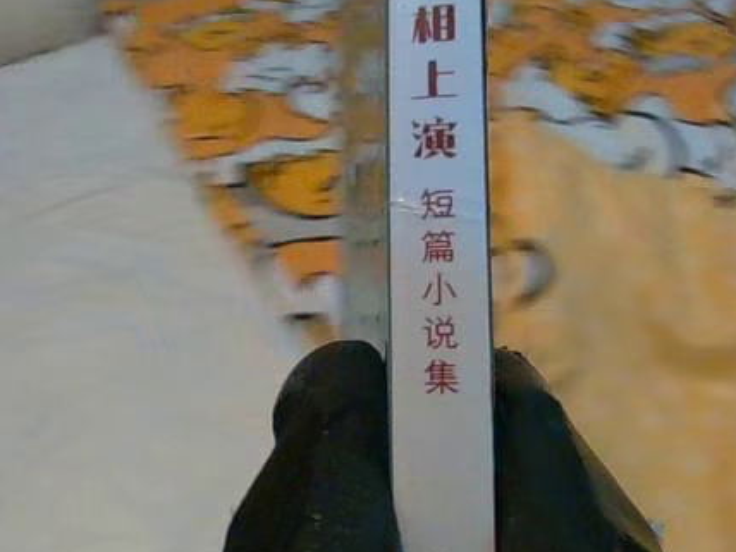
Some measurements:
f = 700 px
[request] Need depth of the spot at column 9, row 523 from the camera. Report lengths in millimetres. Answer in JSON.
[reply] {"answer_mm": 344}
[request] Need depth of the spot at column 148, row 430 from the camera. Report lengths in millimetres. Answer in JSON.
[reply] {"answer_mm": 388}
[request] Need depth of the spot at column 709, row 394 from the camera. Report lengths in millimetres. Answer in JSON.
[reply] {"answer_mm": 347}
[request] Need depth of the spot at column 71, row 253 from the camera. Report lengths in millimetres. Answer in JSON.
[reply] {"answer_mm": 556}
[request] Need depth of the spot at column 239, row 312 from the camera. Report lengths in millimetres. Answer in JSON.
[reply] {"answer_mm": 467}
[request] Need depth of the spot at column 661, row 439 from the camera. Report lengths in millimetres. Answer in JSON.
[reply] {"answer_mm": 327}
